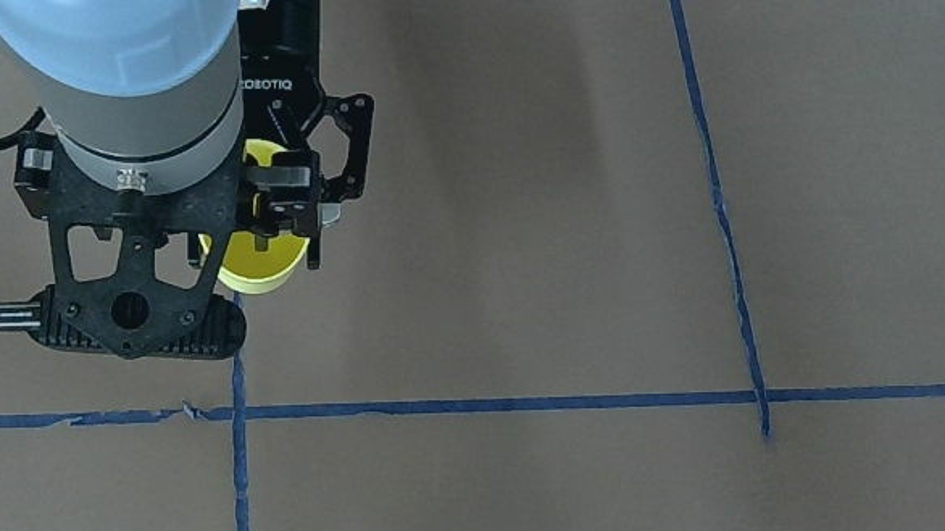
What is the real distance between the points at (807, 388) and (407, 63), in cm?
41.9
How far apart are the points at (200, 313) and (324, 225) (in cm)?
23.3
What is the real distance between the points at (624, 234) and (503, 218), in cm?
10.0
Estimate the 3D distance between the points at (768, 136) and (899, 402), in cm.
24.9
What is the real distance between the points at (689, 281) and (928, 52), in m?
0.344
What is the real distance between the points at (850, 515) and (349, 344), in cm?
39.1
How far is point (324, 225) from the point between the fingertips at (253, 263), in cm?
4.8
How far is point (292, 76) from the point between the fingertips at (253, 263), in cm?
11.5
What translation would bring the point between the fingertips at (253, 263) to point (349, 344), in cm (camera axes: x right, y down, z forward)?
6.3, 5.9, 19.2
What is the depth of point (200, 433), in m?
0.823
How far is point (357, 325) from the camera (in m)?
0.869
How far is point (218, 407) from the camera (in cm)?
83.6
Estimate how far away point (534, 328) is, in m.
0.876
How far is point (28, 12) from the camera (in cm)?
30.2
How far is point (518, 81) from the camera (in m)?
0.965
